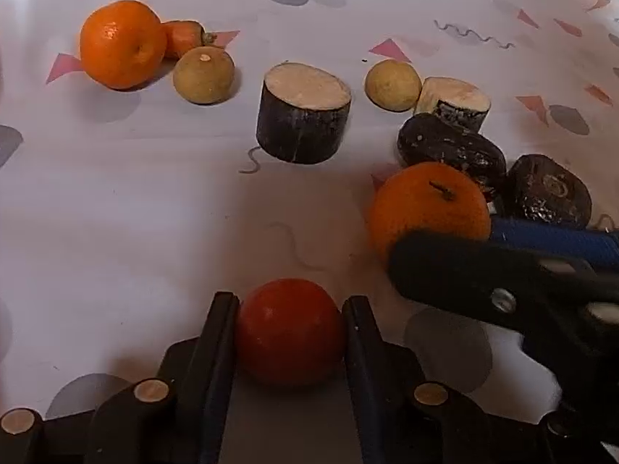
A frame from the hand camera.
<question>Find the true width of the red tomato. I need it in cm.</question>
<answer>2.6 centimetres</answer>
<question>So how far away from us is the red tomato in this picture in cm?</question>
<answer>9.9 centimetres</answer>
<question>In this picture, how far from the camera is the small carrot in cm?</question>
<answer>20.3 centimetres</answer>
